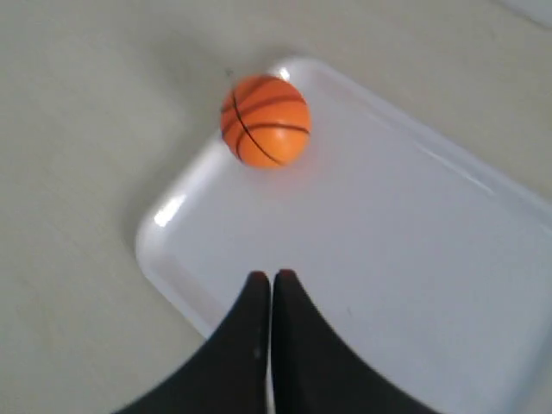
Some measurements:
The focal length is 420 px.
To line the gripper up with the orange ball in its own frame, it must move two centimetres up.
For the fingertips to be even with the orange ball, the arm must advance fifteen centimetres.
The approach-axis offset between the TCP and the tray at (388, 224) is fifteen centimetres.
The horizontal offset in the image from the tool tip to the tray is eight centimetres right.
